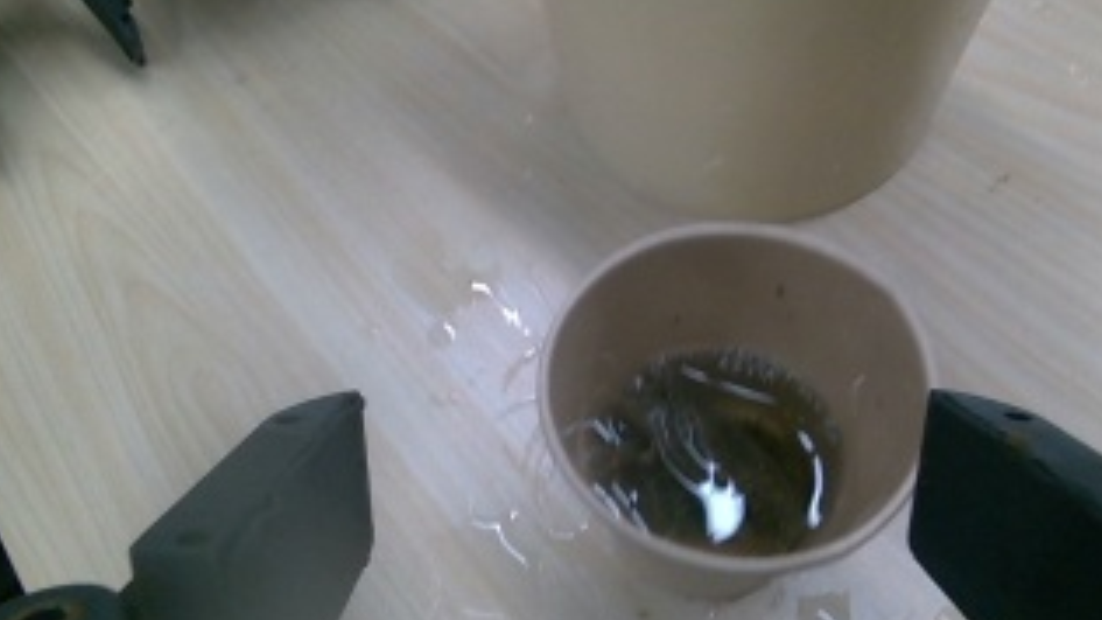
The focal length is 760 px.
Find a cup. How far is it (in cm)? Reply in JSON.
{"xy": [753, 78], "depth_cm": 20.7}
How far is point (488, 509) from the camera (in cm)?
22.2
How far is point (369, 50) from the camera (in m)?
0.312
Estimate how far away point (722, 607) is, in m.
0.205
